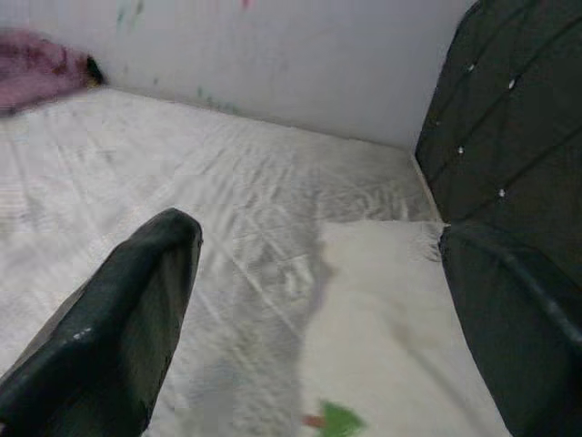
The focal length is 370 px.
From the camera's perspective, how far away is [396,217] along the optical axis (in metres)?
0.959

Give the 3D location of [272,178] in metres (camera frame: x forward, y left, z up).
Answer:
(1.028, 0.053, 0.100)

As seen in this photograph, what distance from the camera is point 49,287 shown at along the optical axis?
573mm

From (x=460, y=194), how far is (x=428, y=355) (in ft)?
2.045

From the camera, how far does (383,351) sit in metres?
0.366

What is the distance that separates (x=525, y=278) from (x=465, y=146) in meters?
0.965

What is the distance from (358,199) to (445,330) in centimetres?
63.4

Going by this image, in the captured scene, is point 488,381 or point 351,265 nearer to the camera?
point 488,381

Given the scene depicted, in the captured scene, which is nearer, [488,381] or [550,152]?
[488,381]

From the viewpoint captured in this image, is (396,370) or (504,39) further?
(504,39)

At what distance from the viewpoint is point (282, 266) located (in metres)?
0.718

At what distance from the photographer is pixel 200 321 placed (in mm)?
567

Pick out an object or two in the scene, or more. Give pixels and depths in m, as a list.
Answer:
- white pillow [391,309]: 0.407 m

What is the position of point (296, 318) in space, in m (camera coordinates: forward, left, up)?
(0.611, -0.009, -0.170)

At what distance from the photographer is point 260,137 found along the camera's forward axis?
1.288 metres

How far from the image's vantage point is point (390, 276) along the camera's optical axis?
460mm

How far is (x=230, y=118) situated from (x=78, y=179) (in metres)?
0.684

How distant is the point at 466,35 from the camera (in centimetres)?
109.9
